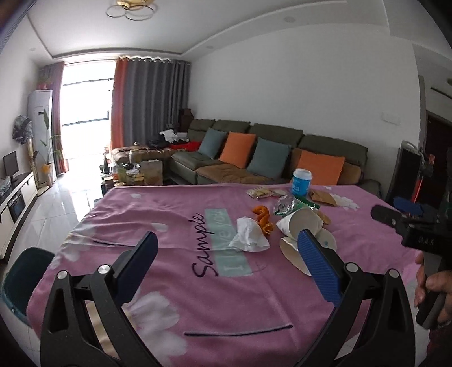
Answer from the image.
Question: with the white tissue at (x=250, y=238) as reference, is the blue cup up or down in the image
Answer: up

Question: Camera directions only: what left/right, up/down and forward/back move takes the pink flowered cloth at (x=203, y=301) to the white tissue at (x=250, y=238)?
Answer: right by 64mm; up by 50mm; forward by 92mm

Question: Compared with the blue cup, is the white tissue closer to the camera or farther from it?
Answer: closer

Question: Is the white tissue too wide to fit between gripper fingers opened all the way to 100mm? (Y/N)
Answer: N

Question: Seen from the wrist camera, is moving the blue cup toward the pink flowered cloth at (x=203, y=301) a move to the right or to the left?
Answer: left

